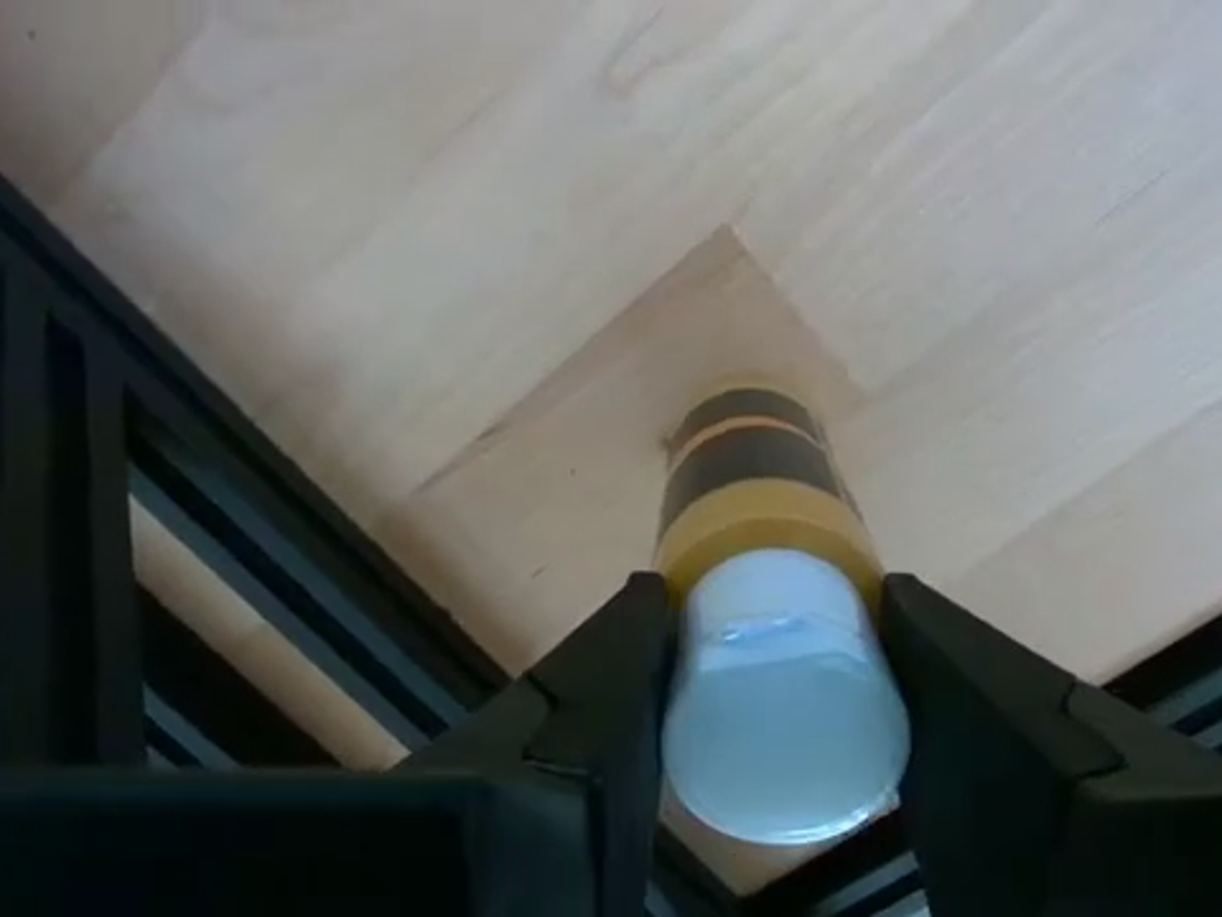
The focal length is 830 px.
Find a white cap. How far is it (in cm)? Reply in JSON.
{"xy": [782, 729], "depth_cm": 8.5}
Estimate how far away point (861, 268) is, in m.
0.169
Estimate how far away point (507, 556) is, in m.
0.194
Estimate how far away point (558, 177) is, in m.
0.165
